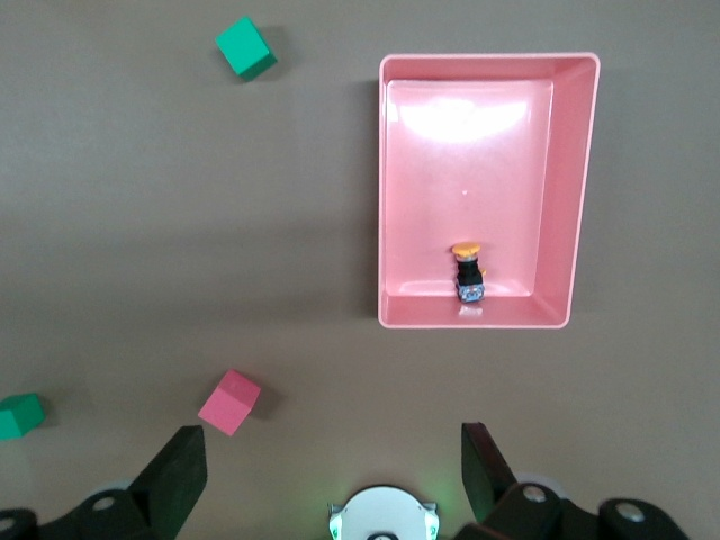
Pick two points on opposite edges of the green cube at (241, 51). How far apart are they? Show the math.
Actual size ≈ 4.9 cm
Edge pixels: (228, 61), (262, 38)
Size in pixels = √((262 − 228)² + (61 − 38)²) = 41 px
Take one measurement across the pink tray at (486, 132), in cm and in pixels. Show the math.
Actual size ≈ 32.5 cm
Edge pixels: (489, 55), (489, 326)
Size in pixels = 326 − 55 = 271 px
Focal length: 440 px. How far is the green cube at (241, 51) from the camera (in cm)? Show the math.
Depth = focal length × actual size ÷ size in pixels = 440 × 4.9 ÷ 41 = 52.6 cm
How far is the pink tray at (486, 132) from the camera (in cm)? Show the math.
Depth = focal length × actual size ÷ size in pixels = 440 × 32.5 ÷ 271 = 52.8 cm
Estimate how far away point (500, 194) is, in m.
0.61
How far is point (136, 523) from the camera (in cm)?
9.4
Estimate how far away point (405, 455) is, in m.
0.73
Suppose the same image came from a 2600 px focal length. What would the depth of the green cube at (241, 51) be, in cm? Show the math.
Depth = focal length × actual size ÷ size in pixels = 2600 × 4.9 ÷ 41 = 310.7 cm
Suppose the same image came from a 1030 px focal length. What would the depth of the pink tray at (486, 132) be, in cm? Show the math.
Depth = focal length × actual size ÷ size in pixels = 1030 × 32.5 ÷ 271 = 123.5 cm
